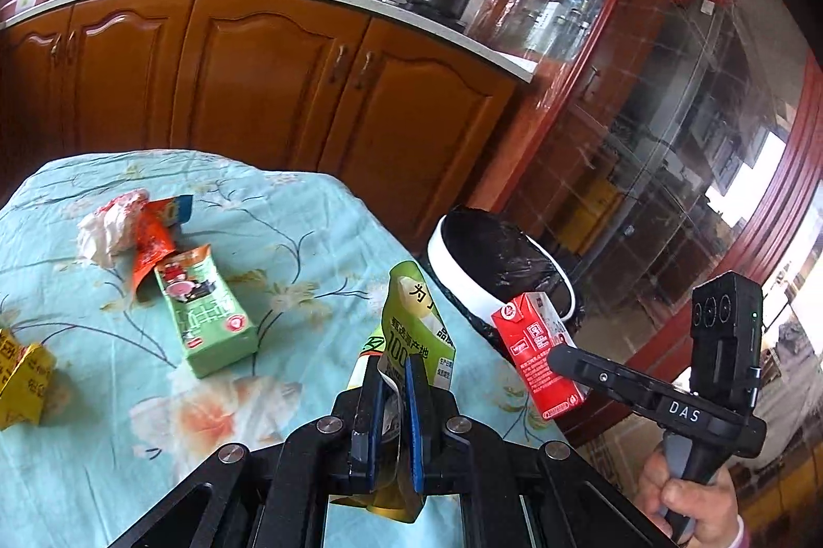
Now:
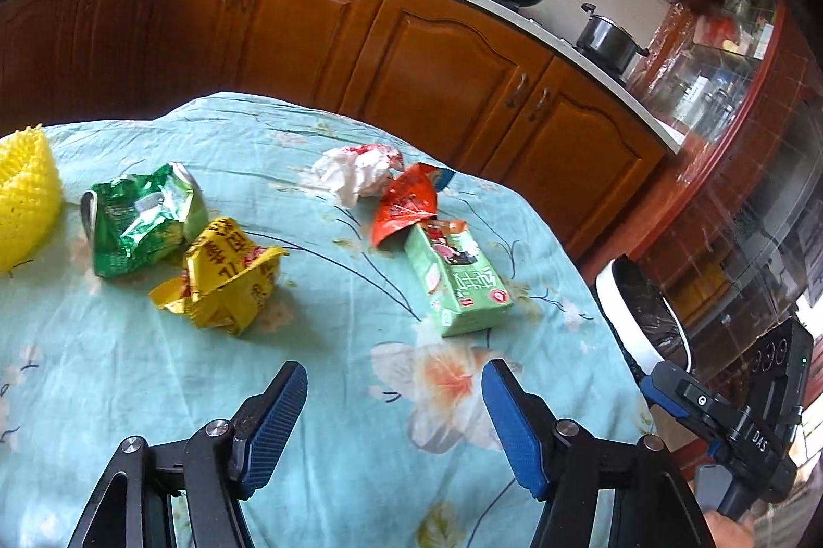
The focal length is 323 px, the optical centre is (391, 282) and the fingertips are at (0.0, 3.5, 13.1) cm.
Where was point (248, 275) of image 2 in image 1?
[16, 377]
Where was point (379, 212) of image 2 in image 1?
[136, 262]
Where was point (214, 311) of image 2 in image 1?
[6, 415]
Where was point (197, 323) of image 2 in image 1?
out of view
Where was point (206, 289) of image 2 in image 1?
out of view
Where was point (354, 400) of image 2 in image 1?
[122, 462]
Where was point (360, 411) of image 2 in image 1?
[129, 472]
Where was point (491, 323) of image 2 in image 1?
[248, 350]
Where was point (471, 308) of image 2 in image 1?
[200, 348]
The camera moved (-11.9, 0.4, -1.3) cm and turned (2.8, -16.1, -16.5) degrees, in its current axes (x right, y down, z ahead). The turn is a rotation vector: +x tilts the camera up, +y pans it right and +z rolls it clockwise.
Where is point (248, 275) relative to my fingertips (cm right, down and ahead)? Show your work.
Same point in image 1: (16, 377)
Lens distortion: too large to triangulate
Estimated depth: about 14.2 cm
Right of the camera: about -6.8 cm
Down from the camera: about -0.3 cm
From the fingertips = (right, down, depth) - fingertips = (-6.8, -0.3, 14.2) - (0.0, 3.5, 13.1) = (-6.8, -3.8, 1.1) cm
Is that point where the fingertips would close? no
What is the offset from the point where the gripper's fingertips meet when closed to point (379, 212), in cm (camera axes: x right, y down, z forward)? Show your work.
Same point in image 1: (136, 262)
Lens distortion: too large to triangulate
Estimated depth: about 25.7 cm
Right of the camera = (x - centre x) * depth / focal length = (379 - 391) * 25.7 / 323 = -1.0 cm
Down from the camera = (y - centre y) * depth / focal length = (212 - 282) * 25.7 / 323 = -5.6 cm
From the fingertips = (right, down, depth) - fingertips = (-1.0, -5.6, 25.7) - (0.0, 3.5, 13.1) = (-1.0, -9.1, 12.6) cm
Is that point where the fingertips would close? no
